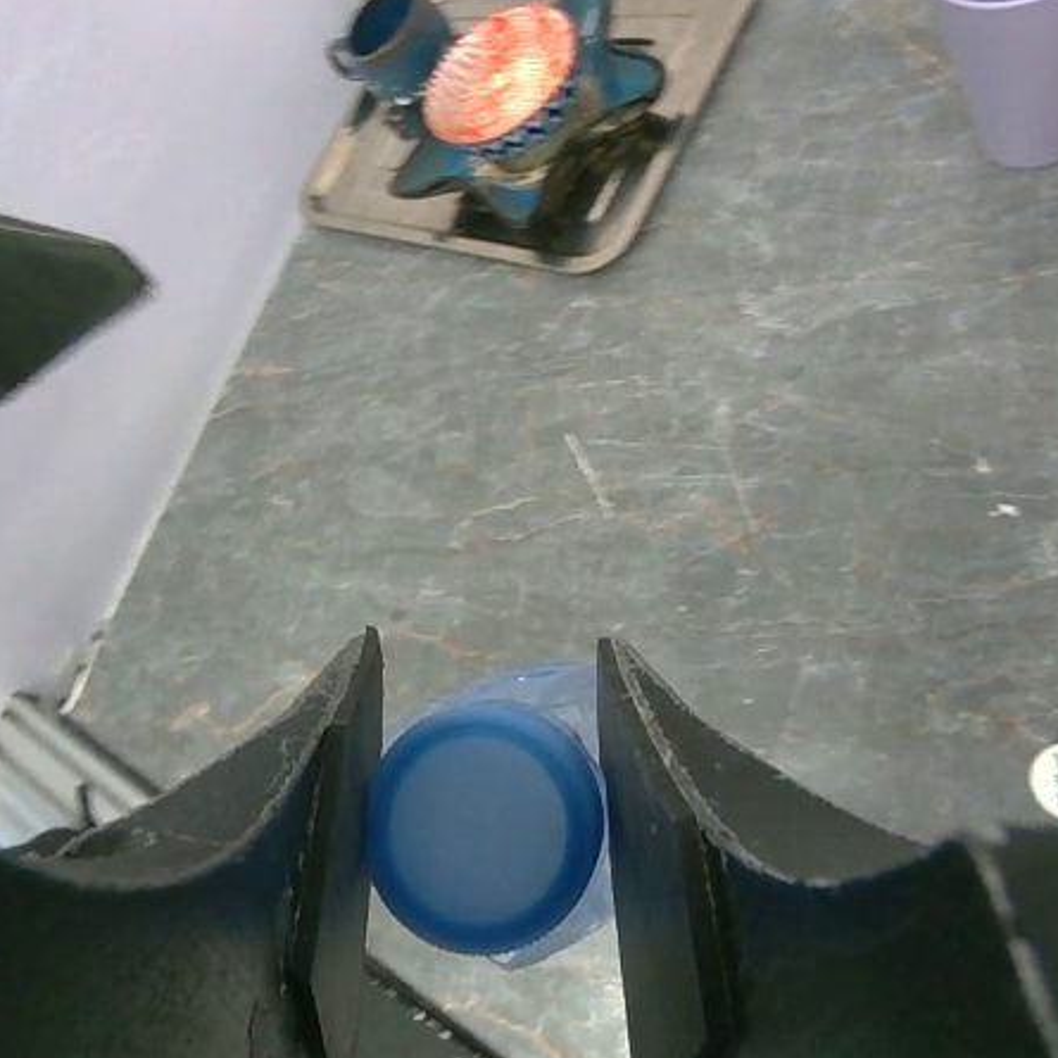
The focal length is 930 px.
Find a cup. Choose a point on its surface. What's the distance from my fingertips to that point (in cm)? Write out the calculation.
Where the fingertips would meet: pixel (494, 657), depth: about 14.9 cm
Cup: pixel (398, 36), depth: about 72.8 cm
Forward = object depth - fingertip depth = 72.8 - 14.9 = 57.9 cm
Right of the fingertips: about -8.4 cm
Down from the fingertips: about -40.8 cm
Straight-line distance = sqrt(forward^2 + right^2 + down^2) = sqrt(57.9^2 + (-8.4)^2 + (-40.8)^2) = 71.3 cm
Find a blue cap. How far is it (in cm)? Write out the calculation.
Location: (488, 811)
Edges: (486, 702), (486, 954)
Size in the image = 954 - 702 = 252 px
Actual size: about 3.2 cm
Depth = focal length * actual size / size in the image = 930 * 3.2 / 252 = 11.8 cm
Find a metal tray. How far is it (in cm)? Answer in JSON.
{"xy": [678, 8], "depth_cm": 66.6}
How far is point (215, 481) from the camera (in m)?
0.753
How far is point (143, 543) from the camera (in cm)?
79.1
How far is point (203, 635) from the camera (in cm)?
70.0
